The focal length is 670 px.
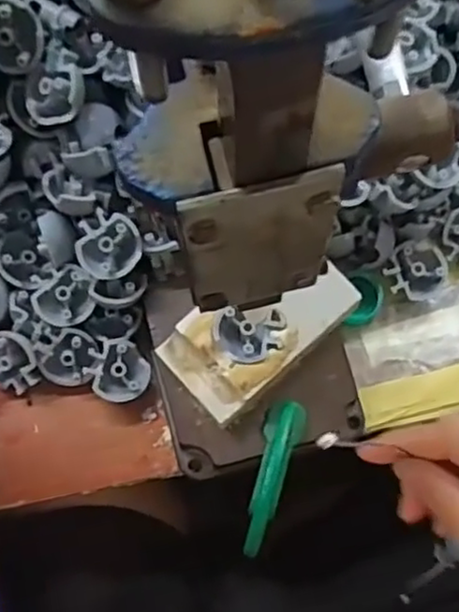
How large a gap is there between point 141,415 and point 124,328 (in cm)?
5.5

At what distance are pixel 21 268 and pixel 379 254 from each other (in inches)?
8.77

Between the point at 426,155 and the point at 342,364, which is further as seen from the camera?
the point at 342,364

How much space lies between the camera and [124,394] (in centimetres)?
41.5

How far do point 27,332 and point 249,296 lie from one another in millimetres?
188

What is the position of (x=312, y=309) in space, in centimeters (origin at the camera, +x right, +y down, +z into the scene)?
(4.7, 0.3, 38.4)

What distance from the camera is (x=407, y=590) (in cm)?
44.3

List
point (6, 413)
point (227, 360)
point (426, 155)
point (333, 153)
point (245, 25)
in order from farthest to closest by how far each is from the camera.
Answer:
point (6, 413), point (227, 360), point (426, 155), point (333, 153), point (245, 25)

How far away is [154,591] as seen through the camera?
45.8 cm

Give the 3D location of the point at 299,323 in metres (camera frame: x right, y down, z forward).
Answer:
(0.039, 0.011, 0.381)

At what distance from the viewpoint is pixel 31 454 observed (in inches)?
16.42

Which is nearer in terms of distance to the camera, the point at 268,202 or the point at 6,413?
the point at 268,202

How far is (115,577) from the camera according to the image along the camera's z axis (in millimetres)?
471

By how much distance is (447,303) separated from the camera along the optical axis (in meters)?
0.442

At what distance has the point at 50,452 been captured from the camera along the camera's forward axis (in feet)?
1.370

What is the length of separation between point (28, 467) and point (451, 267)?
30.1 centimetres

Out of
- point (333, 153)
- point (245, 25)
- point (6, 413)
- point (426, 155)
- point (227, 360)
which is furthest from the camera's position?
point (6, 413)

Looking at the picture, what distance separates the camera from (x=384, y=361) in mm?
434

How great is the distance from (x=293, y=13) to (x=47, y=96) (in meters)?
0.277

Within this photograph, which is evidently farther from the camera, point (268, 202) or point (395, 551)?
point (395, 551)

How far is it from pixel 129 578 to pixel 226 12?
421 mm

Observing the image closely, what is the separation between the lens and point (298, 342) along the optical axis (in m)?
0.378

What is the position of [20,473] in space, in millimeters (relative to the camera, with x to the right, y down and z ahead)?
(-131, 105, 413)
